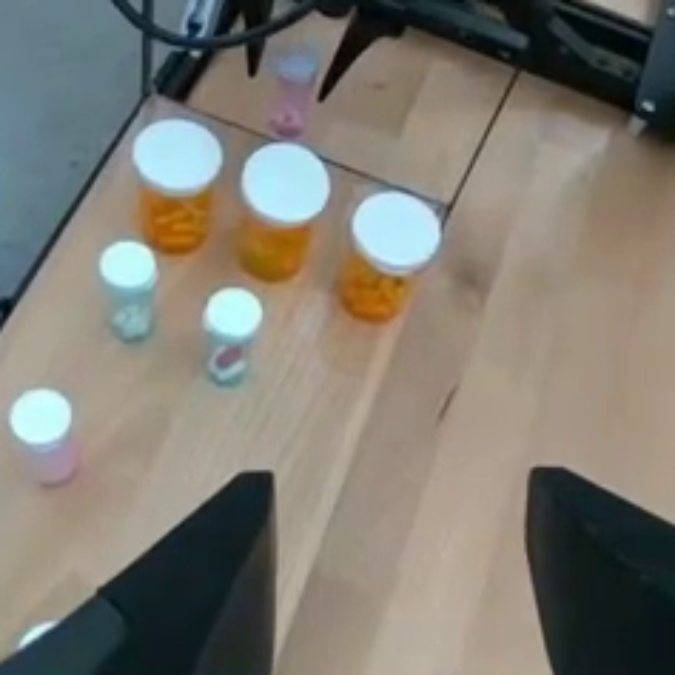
Would pulling the white cap at (172, 146) to the right bring it closer to the centre of the photo?
Yes
After mirroring the image top-to-bottom, which would appear higher, the small bottle at (237, 314) or the white cap at (172, 146)?
The small bottle
Suppose I mirror this picture across its vertical axis. Would the white cap at (172, 146) then appear on the right or left?
Right
